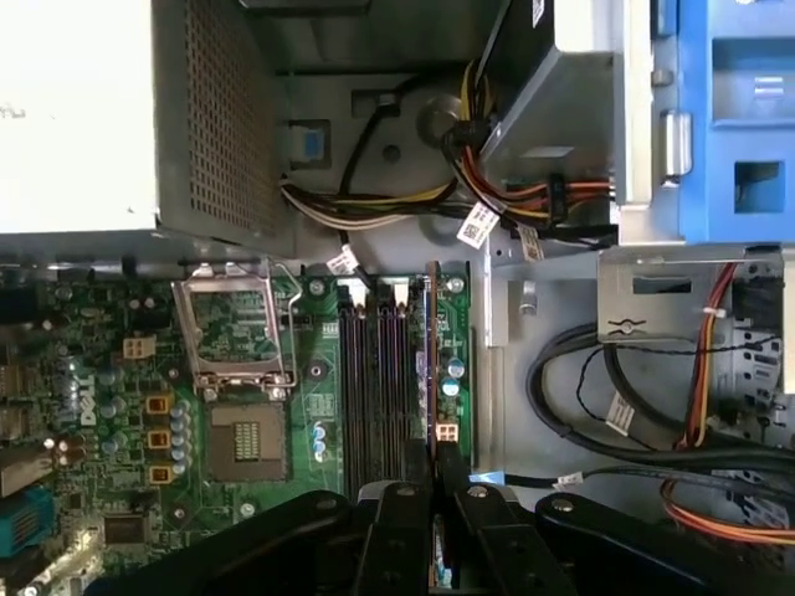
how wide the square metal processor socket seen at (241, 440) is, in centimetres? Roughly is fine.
4 centimetres
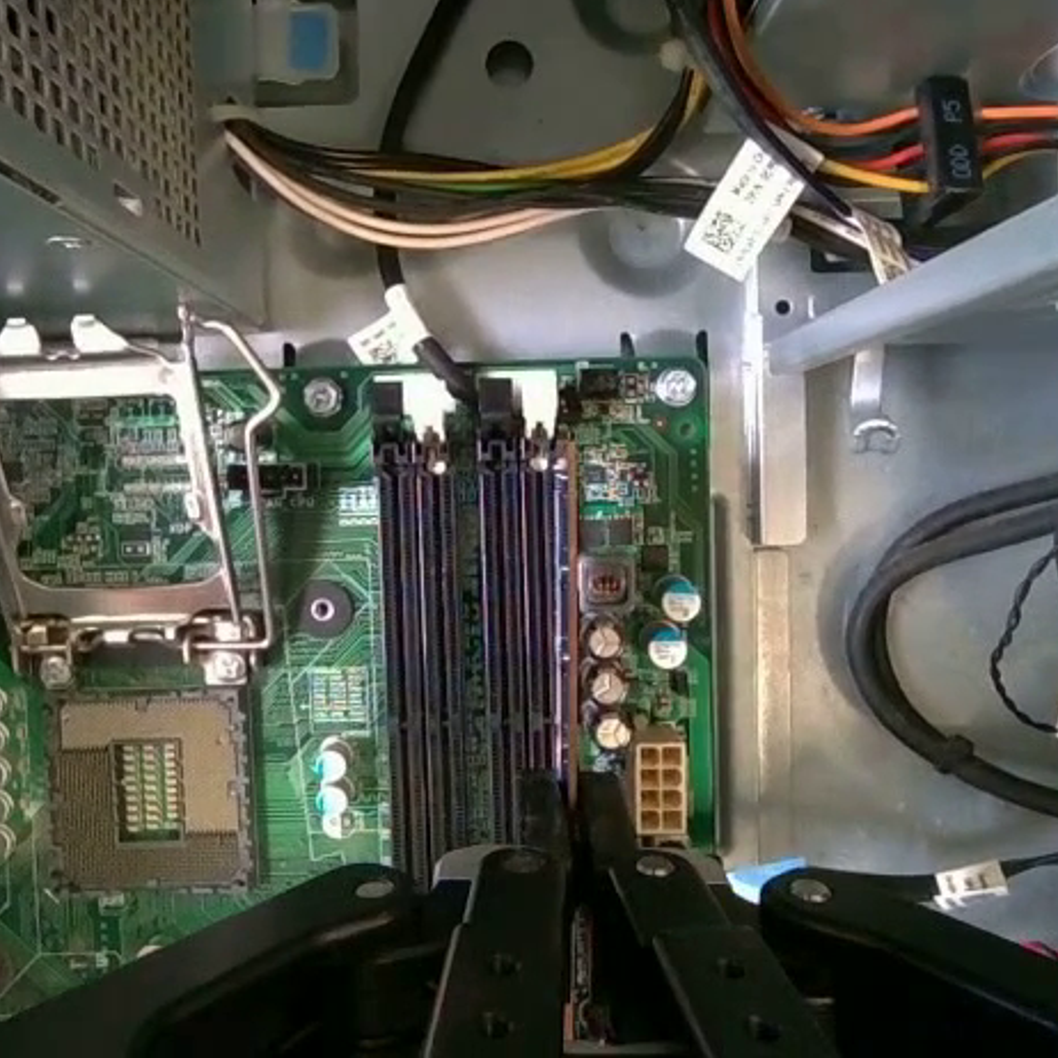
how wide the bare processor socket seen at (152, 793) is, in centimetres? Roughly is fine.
4 centimetres
